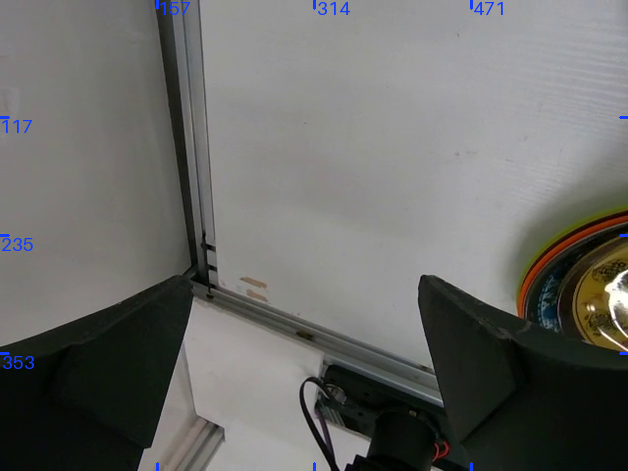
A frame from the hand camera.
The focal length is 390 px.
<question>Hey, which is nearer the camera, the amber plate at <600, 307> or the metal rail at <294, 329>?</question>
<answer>the amber plate</answer>
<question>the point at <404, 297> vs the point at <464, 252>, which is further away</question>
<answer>the point at <404, 297></answer>
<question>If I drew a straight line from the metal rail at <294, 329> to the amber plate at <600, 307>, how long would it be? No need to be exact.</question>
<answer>27 cm</answer>
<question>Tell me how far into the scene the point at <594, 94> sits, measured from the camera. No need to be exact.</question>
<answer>21 cm</answer>
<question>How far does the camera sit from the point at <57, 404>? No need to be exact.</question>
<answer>7 cm</answer>
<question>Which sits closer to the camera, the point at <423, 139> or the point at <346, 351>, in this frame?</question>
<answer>the point at <423, 139></answer>
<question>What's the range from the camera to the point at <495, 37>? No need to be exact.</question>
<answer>21 cm</answer>
